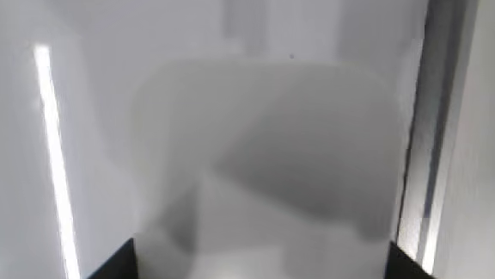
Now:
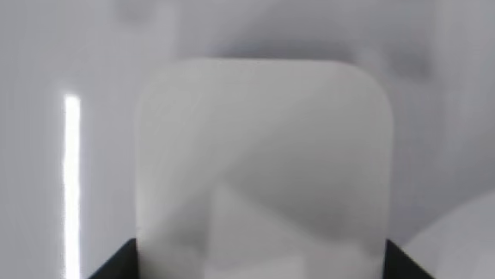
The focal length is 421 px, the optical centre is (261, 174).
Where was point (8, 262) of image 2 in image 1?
out of view
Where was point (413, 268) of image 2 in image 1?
on the gripper
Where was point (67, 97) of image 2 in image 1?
out of view
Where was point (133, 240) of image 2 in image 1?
on the gripper
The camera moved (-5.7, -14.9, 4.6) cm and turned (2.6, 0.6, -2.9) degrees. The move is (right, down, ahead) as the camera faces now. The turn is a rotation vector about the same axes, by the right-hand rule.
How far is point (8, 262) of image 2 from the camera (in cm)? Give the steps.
In image 1: out of view, so can't triangulate
Estimated depth ≈ 13.6 cm
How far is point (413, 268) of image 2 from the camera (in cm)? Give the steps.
In image 1: it moves with the camera, so can't triangulate
Estimated depth ≈ 9.6 cm
